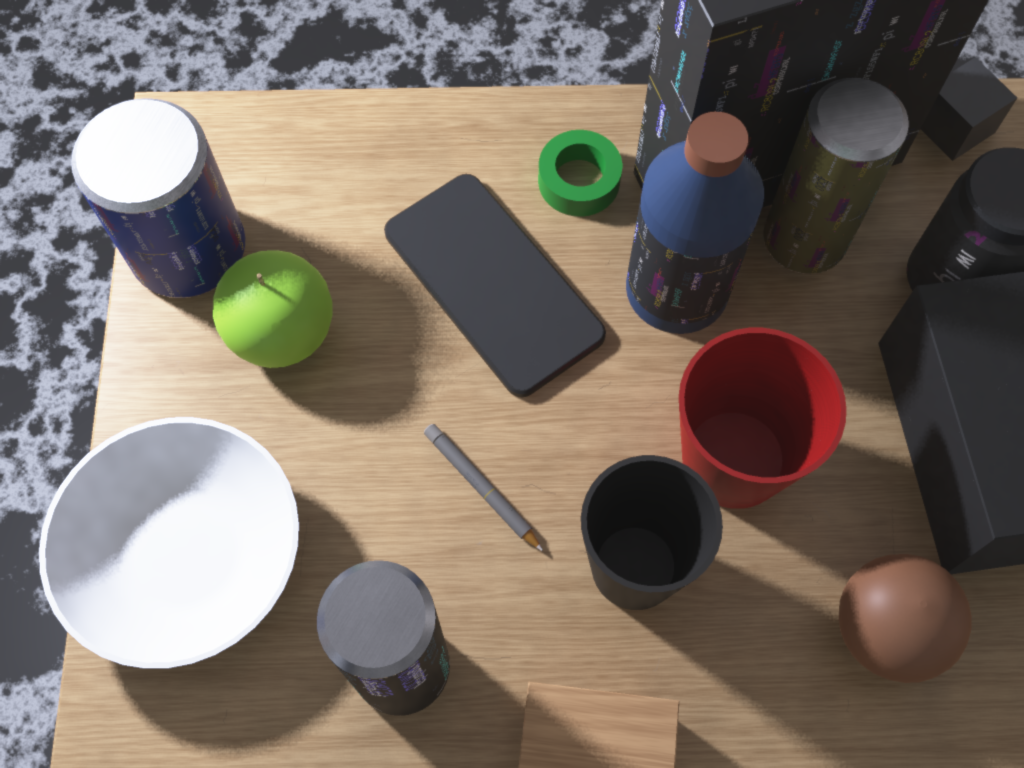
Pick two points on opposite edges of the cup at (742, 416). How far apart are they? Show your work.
Physical size ≈ 9.0 cm
Endpoints: (682, 455), (828, 364)
Size in the image = √((828 - 682)² + (455 - 364)²) = 172 px
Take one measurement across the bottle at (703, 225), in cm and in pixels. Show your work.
Physical size ≈ 6.2 cm
Endpoints: (640, 203), (749, 241)
Size in the image = √((749 - 640)² + (241 - 203)²) = 115 px
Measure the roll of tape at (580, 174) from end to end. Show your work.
Physical size ≈ 5.6 cm
Endpoints: (580, 130), (580, 216)
Size in the image = 216 - 130 = 86 px
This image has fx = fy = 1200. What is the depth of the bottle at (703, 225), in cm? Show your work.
Distance = focal length · physical size / size in the image = 1200 · 6.2 / 115 = 64.7 cm
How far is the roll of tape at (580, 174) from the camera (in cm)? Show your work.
Distance = focal length · physical size / size in the image = 1200 · 5.6 / 86 = 78.1 cm
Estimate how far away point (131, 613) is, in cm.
66.1
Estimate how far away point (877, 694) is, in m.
0.65
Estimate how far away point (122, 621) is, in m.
0.66
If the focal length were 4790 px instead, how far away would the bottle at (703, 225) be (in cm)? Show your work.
Distance = focal length · physical size / size in the image = 4790 · 6.2 / 115 = 258.2 cm
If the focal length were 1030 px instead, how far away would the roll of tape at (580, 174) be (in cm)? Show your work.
Distance = focal length · physical size / size in the image = 1030 · 5.6 / 86 = 67.1 cm
